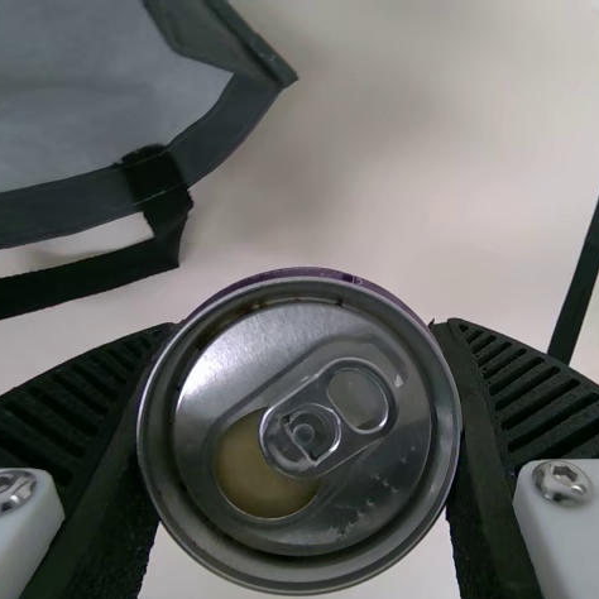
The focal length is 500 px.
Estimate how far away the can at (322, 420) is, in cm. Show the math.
Physical size ≈ 5.3 cm
Endpoints: (153, 500), (445, 363)
Size in pixels = √((445 − 153)² + (500 − 363)²) = 323 px
Distance = focal length × physical size / size in pixels = 500 × 5.3 / 323 = 8.2 cm
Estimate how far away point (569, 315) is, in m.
0.370
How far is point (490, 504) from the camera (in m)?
0.068
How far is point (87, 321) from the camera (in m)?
0.328
